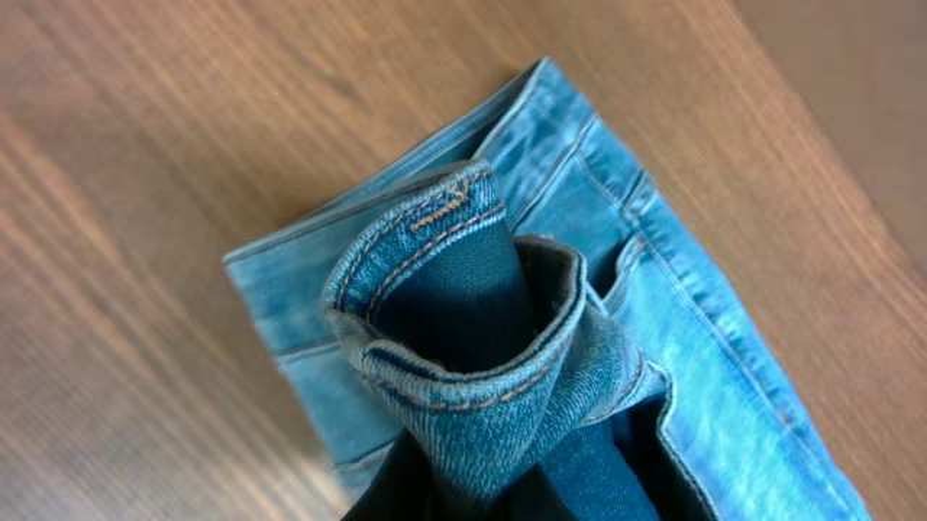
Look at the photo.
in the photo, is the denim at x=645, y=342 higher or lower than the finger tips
higher
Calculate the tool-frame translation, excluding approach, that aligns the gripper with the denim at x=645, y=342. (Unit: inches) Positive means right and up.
(4.0, -3.2)
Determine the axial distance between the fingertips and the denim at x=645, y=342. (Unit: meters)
0.143
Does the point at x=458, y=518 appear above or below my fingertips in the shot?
below
